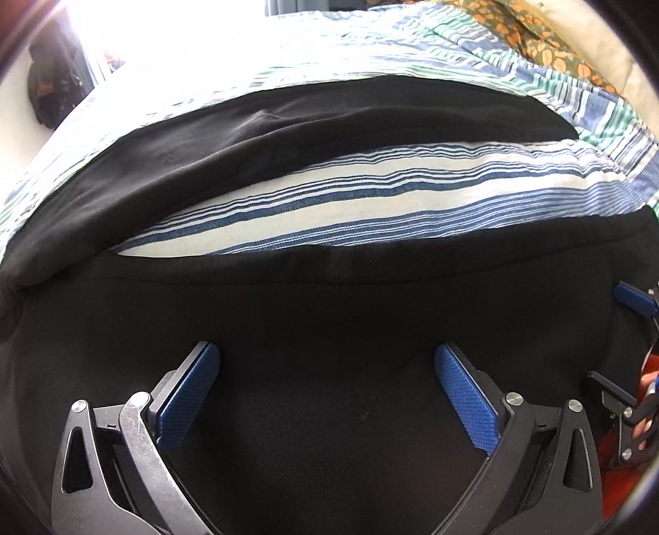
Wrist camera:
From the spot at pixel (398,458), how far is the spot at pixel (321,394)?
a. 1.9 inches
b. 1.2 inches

a. 1.9 inches

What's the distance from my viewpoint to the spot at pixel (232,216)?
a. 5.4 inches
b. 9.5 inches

a. 5.4 inches

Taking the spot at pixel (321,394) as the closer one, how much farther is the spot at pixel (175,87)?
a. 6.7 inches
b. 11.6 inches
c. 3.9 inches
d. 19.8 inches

a. 6.7 inches

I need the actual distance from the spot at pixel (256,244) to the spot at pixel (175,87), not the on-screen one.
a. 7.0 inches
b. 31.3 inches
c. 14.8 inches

c. 14.8 inches

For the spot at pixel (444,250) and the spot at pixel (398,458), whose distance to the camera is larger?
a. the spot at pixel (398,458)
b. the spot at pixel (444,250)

b. the spot at pixel (444,250)

